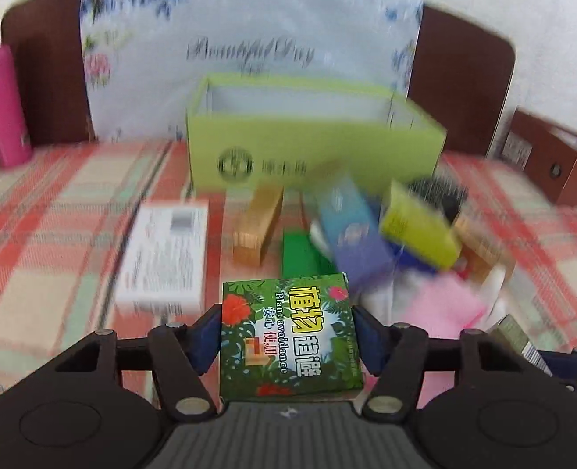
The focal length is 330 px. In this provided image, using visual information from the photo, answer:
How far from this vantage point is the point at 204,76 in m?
0.396

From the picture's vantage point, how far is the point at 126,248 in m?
0.269

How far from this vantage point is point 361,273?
0.715 ft

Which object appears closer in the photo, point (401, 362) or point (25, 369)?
point (401, 362)

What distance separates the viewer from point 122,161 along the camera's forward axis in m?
0.380

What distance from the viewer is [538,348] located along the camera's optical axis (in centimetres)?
22.5

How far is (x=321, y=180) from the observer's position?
12.23 inches

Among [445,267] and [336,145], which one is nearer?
[445,267]

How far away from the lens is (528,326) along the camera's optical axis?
244mm

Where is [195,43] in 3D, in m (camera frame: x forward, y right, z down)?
(0.368, -0.124, -0.253)

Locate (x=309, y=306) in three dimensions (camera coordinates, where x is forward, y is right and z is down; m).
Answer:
(0.139, 0.009, 0.031)

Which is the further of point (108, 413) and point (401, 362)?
point (401, 362)

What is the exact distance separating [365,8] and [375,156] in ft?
0.748

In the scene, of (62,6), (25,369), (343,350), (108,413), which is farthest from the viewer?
(62,6)

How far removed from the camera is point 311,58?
40.2cm

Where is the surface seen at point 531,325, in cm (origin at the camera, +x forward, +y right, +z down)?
(24.5, 23.8, 9.0)

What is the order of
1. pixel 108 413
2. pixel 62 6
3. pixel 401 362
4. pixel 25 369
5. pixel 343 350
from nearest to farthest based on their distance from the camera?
pixel 108 413
pixel 401 362
pixel 343 350
pixel 25 369
pixel 62 6

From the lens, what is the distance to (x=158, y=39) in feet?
1.161

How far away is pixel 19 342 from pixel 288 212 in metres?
0.280

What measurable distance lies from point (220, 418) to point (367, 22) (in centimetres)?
47.5

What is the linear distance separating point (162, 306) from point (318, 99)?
13.97 inches

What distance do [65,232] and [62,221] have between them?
0.069 feet

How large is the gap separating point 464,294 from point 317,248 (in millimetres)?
128
